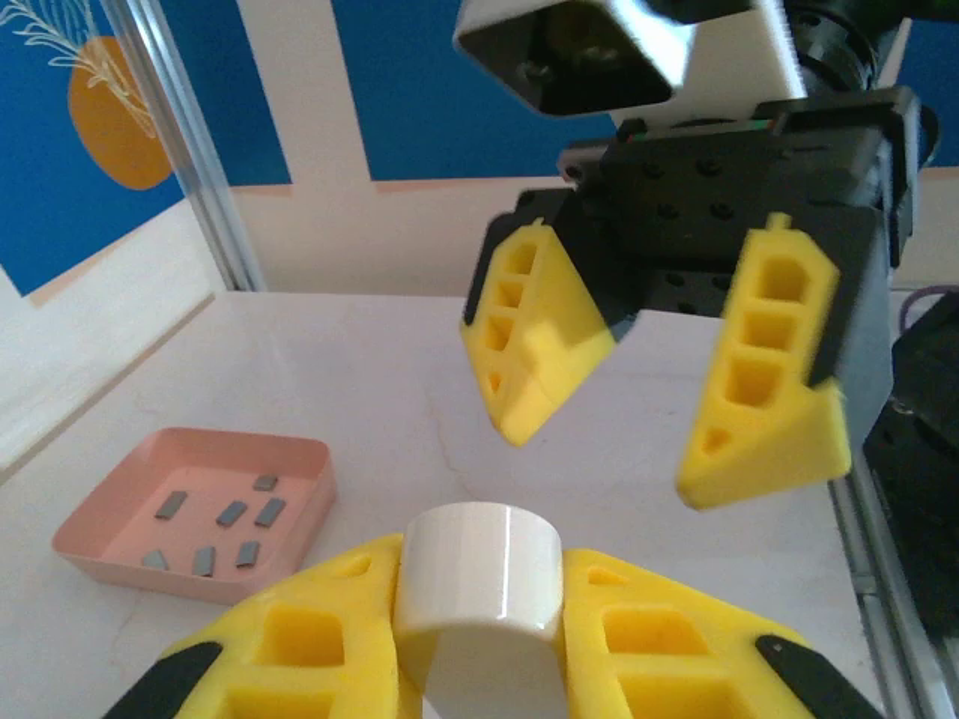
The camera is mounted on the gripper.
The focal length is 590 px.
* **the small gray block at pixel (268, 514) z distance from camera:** 0.467 m
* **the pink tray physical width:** 0.185 m
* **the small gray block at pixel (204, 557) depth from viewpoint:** 0.442 m
